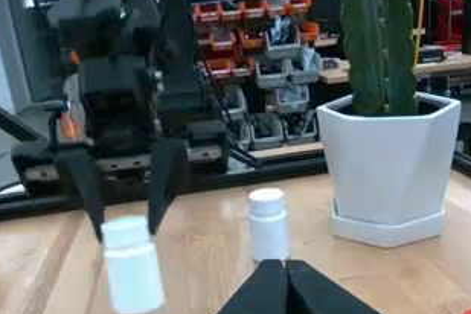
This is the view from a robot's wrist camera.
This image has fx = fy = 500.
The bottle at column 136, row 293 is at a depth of 413 mm.
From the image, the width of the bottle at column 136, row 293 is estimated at 41 mm.
